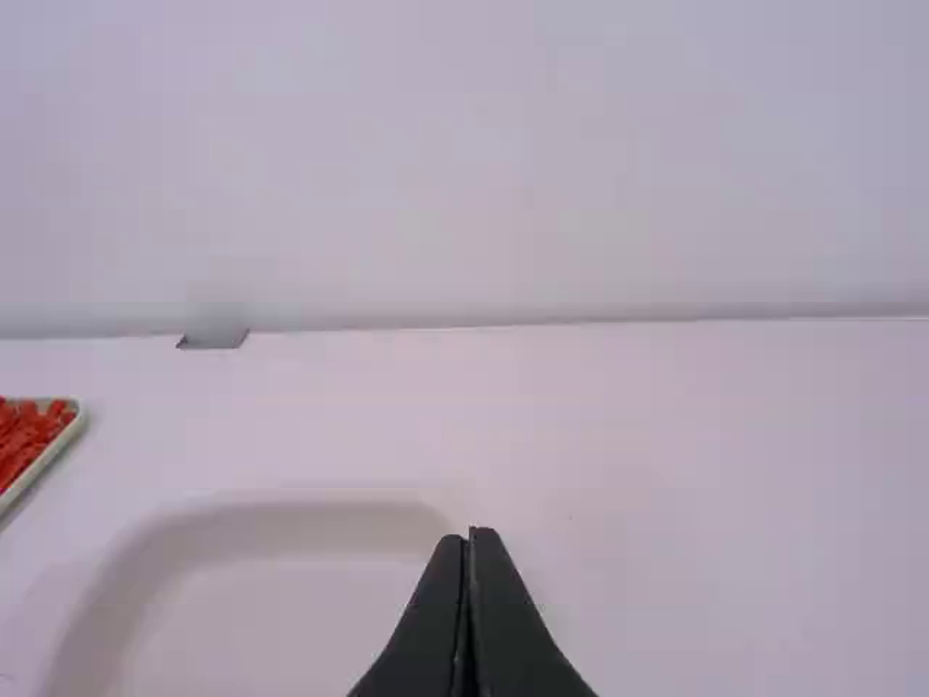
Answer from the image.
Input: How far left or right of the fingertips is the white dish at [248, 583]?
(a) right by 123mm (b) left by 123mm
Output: (b)
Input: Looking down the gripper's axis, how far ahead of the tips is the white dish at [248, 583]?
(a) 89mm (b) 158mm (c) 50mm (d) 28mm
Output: (b)
